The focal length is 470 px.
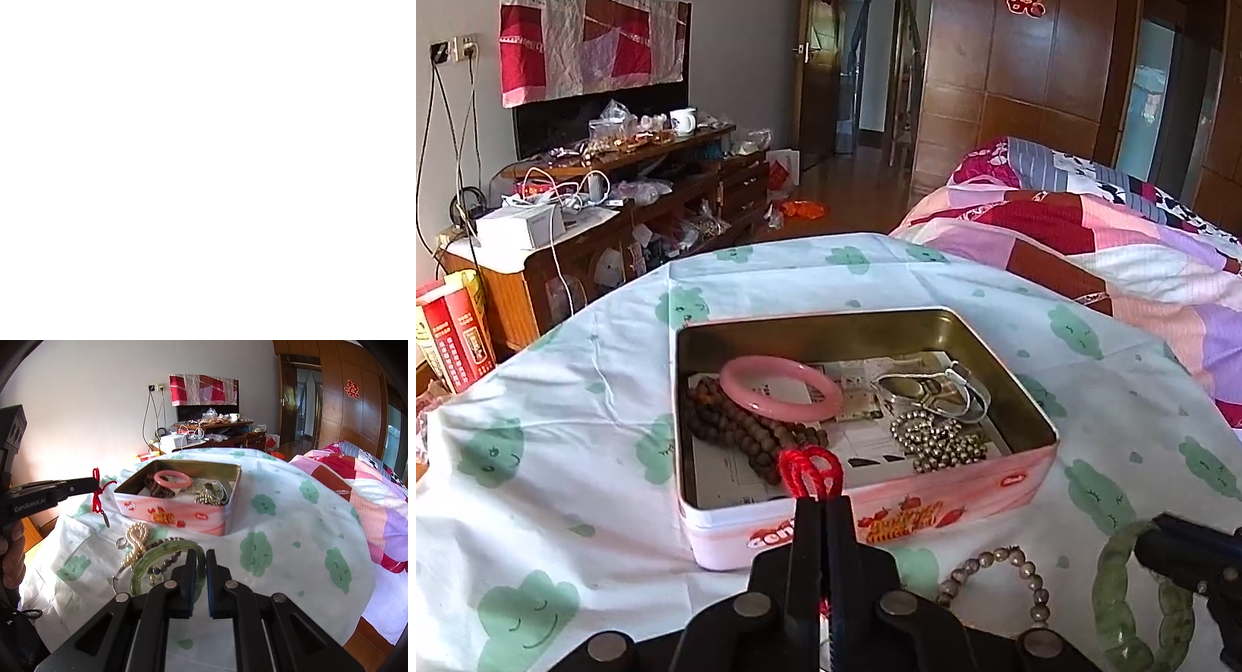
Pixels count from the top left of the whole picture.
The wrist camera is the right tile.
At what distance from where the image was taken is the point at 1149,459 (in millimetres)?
267

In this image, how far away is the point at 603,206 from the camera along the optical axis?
1.218 meters

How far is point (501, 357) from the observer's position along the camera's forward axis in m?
1.184

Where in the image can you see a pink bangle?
[780,385]

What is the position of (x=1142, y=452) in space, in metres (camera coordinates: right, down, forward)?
(0.226, 0.076, 0.274)

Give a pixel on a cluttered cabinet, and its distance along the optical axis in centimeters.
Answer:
[629,200], 128.6 centimeters

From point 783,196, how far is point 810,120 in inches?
38.78

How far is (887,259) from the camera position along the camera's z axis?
1.603ft

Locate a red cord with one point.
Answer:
[810,469]

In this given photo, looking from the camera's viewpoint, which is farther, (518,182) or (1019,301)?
(518,182)

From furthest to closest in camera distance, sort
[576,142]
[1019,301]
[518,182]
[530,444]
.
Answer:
[576,142], [518,182], [1019,301], [530,444]

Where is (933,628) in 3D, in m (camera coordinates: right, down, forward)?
(0.018, 0.048, 0.066)

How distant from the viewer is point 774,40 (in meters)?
2.505

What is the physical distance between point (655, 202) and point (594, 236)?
29.7 cm

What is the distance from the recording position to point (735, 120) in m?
2.381

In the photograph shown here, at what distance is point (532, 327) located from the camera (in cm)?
106.6

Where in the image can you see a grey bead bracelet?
[1001,572]

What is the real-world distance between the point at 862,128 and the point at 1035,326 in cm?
485.4

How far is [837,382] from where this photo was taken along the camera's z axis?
320mm

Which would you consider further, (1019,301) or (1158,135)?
(1158,135)

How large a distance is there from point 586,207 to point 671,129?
46.2 centimetres

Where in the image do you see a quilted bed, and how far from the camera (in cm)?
(1190, 290), 60.6 cm

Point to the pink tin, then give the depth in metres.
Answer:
(1023, 474), 0.219 metres
